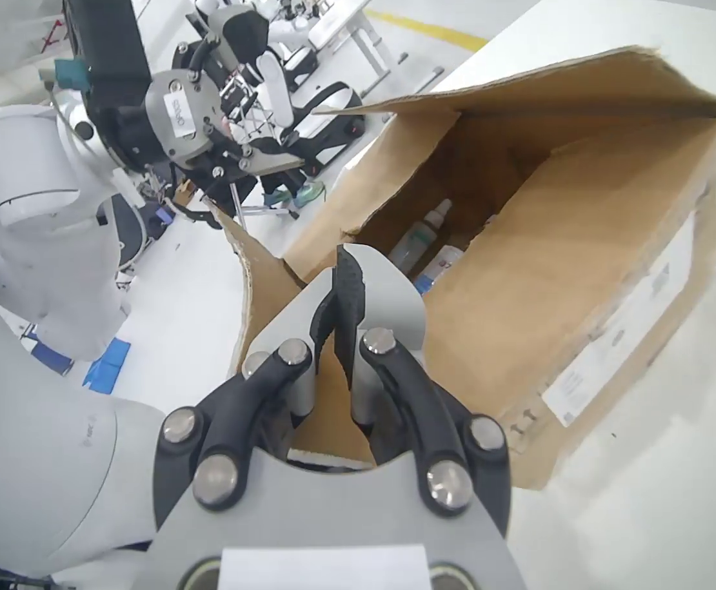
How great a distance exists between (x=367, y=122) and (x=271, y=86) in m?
0.73

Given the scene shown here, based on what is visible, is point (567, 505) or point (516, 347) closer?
point (516, 347)

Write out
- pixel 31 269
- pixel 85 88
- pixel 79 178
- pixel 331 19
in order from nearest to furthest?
1. pixel 85 88
2. pixel 79 178
3. pixel 31 269
4. pixel 331 19

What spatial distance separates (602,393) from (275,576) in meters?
0.23

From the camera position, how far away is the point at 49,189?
22.5cm

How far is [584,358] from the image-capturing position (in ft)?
0.54

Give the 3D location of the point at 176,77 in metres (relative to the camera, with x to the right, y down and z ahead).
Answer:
(-0.148, -0.176, 0.222)

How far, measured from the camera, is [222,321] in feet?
7.03

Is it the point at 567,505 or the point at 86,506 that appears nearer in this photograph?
the point at 567,505

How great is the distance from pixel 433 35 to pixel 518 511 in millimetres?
2993

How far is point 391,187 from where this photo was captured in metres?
0.29

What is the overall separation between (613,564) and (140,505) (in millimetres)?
485

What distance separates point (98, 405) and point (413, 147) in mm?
493

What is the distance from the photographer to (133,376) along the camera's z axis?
103.29 inches

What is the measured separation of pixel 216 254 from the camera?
2.83 m

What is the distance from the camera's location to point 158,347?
102.06 inches

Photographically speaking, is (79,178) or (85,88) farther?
(79,178)

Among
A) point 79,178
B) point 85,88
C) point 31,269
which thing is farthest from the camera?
point 31,269

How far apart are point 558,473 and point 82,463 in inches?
18.93

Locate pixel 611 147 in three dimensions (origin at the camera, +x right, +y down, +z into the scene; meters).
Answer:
(0.156, -0.090, 0.184)

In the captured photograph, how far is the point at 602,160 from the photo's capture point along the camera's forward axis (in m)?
0.18

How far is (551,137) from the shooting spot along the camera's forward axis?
0.748 ft

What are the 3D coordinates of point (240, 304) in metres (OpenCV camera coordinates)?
(-0.838, 0.068, 2.102)
